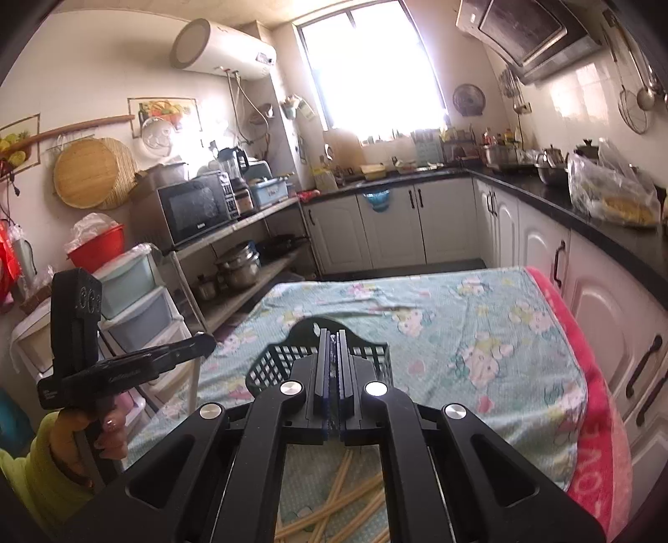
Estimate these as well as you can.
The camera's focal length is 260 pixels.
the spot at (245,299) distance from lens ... 4.1 ft
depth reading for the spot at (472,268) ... 5.2 ft
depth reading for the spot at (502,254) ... 3.5 ft
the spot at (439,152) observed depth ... 6.0 ft
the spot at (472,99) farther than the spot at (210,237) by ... 1.5 ft
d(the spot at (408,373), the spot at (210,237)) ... 3.4 ft
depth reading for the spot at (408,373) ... 1.2 ft
